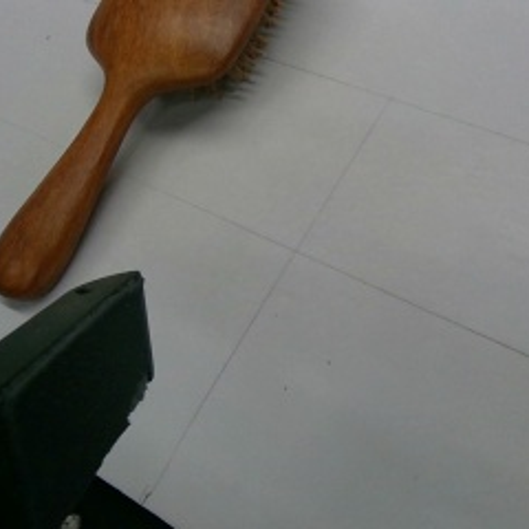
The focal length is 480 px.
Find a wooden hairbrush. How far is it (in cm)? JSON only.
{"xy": [168, 45], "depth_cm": 20.8}
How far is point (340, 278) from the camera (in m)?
0.197
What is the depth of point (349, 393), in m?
0.177
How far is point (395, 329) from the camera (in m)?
0.186
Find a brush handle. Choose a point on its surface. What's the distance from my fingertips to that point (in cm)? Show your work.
Where the fingertips would meet: pixel (376, 291), depth: about 11.2 cm
Brush handle: pixel (38, 239), depth: about 19.6 cm
Forward = object depth - fingertip depth = 19.6 - 11.2 = 8.4 cm
Right of the fingertips: about -13.2 cm
Down from the fingertips: about -1.7 cm
Total distance = sqrt(forward^2 + right^2 + down^2) = sqrt(8.4^2 + (-13.2)^2 + (-1.7)^2) = 15.7 cm
